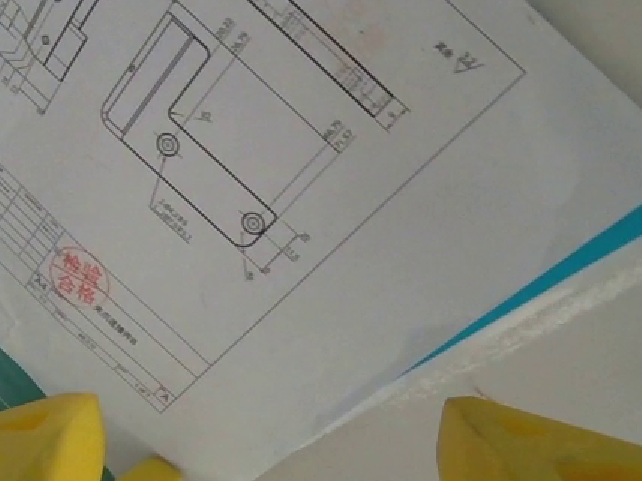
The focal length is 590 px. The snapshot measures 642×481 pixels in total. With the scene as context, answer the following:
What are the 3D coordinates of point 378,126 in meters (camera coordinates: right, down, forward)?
(0.015, -0.030, 0.158)

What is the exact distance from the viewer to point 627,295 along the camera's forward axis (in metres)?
0.16

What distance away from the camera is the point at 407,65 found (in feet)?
0.49

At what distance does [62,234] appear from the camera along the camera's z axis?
0.20 meters

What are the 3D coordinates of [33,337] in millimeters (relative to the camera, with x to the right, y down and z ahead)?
(-116, 40, 230)

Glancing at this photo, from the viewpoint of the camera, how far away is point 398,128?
15.7 centimetres

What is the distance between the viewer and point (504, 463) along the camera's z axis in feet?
0.24

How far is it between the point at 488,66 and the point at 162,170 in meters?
0.10

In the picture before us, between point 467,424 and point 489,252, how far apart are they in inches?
3.32

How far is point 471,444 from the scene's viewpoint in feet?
0.28

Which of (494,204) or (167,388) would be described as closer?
(494,204)

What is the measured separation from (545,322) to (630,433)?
0.134ft

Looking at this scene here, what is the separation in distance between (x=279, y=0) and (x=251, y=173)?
0.162 ft

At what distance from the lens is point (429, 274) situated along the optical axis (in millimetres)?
171

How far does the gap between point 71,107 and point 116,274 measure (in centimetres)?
6.0

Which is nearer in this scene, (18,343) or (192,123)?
(192,123)

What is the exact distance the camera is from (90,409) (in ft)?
0.29

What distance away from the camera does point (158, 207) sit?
0.615ft

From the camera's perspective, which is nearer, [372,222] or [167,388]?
[372,222]

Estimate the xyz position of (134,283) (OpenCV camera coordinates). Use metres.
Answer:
(-0.066, 0.015, 0.203)

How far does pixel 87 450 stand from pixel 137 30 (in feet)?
0.41
